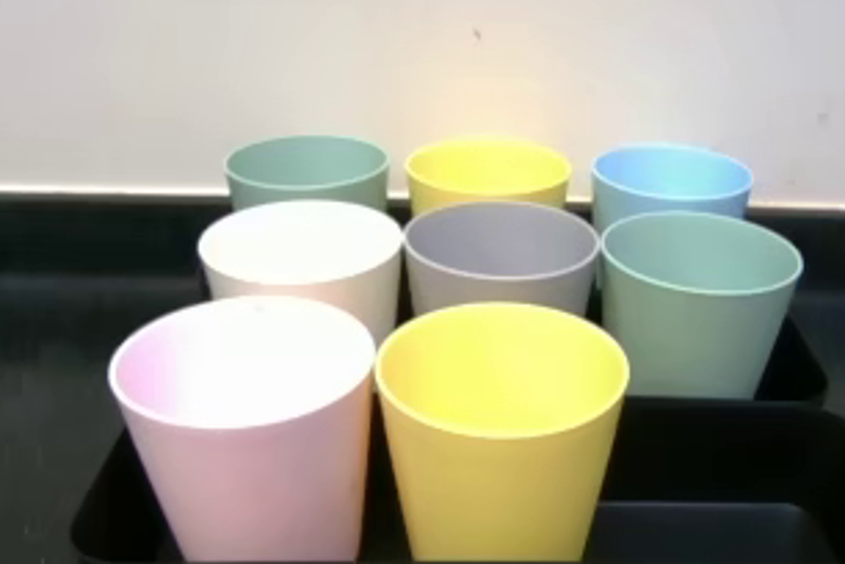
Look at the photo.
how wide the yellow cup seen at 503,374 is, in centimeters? 6.3 cm.
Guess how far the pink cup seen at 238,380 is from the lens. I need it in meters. 0.286 m.
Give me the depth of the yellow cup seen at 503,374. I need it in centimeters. 29.7 cm.
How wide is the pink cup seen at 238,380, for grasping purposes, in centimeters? 6.4 cm.
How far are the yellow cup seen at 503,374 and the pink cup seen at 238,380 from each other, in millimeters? 85 mm.
